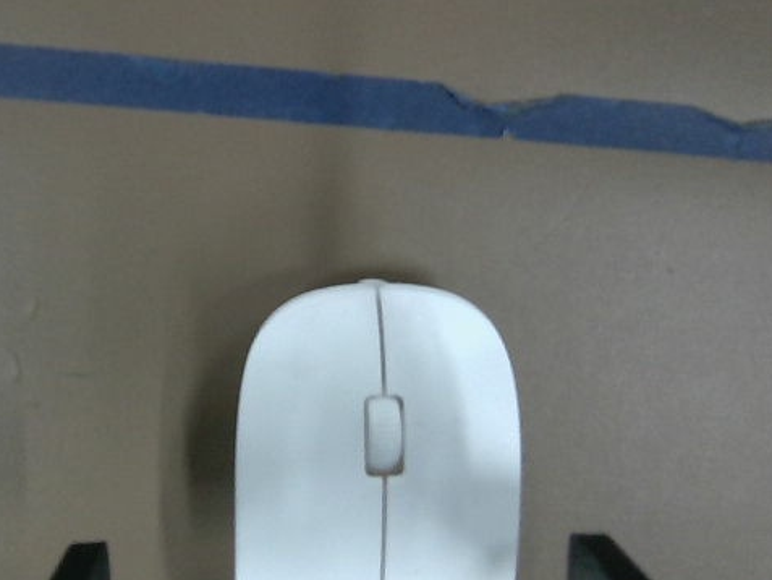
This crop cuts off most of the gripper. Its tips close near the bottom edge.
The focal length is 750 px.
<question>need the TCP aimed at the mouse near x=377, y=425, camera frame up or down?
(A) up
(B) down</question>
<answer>A</answer>
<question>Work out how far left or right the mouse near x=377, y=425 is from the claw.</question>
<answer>0.7 cm right</answer>
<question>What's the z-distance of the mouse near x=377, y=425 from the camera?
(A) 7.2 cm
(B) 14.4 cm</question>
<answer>B</answer>
